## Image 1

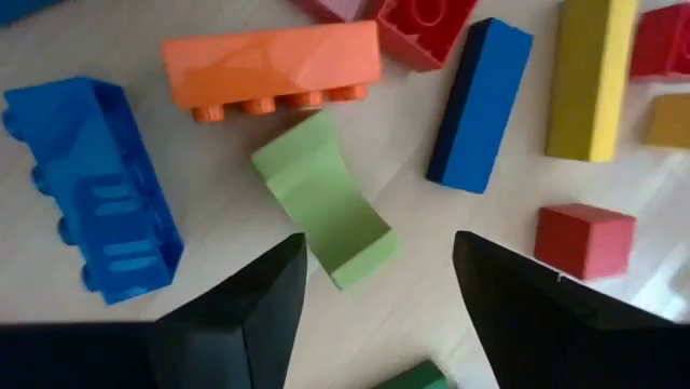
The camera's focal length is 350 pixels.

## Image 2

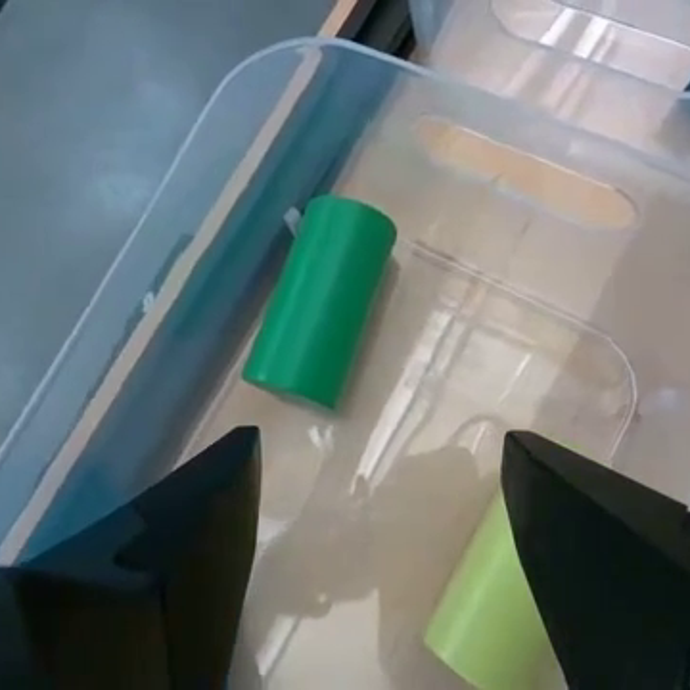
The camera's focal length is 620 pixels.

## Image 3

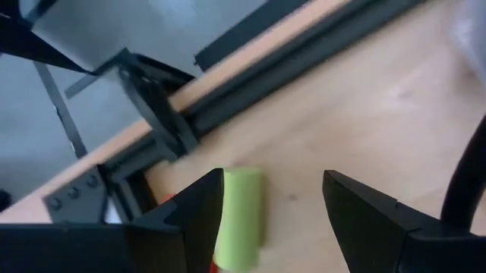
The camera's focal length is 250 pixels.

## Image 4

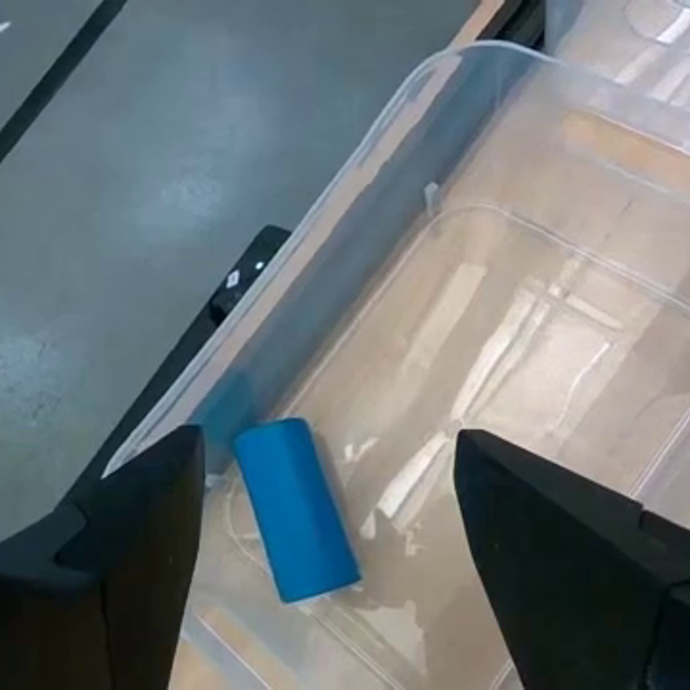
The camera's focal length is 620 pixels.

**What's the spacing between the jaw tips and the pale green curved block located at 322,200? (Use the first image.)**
0.034 meters

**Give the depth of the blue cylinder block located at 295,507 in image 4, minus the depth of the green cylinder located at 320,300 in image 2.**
0.030 meters

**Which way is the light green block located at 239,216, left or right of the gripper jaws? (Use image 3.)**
left

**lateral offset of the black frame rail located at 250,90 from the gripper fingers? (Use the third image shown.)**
left 0.007 meters

